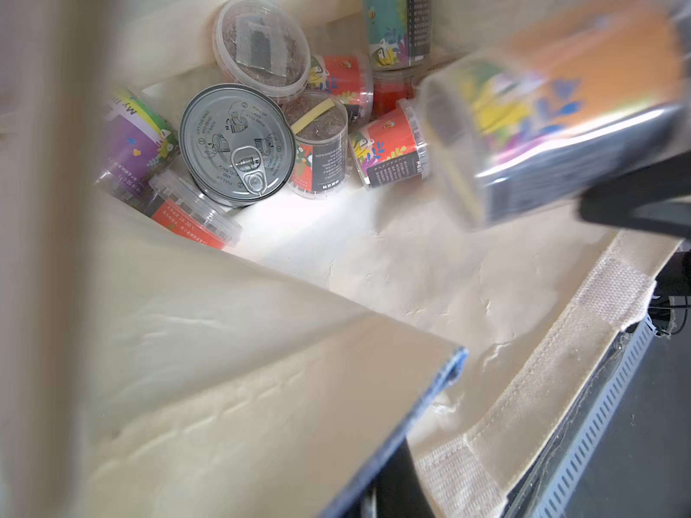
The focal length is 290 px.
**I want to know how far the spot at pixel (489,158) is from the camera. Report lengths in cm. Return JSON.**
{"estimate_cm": 7.4}

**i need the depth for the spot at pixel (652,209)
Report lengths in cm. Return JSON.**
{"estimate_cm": 8.3}

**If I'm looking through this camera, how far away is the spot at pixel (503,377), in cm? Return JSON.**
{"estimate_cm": 16.3}

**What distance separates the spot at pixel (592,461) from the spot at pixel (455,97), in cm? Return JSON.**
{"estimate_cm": 51.6}

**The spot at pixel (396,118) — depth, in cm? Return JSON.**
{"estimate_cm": 25.0}

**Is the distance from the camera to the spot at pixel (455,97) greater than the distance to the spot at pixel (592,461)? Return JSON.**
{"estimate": false}

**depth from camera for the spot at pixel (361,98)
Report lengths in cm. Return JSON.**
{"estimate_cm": 25.5}

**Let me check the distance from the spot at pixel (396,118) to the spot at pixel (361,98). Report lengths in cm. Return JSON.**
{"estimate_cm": 3.6}

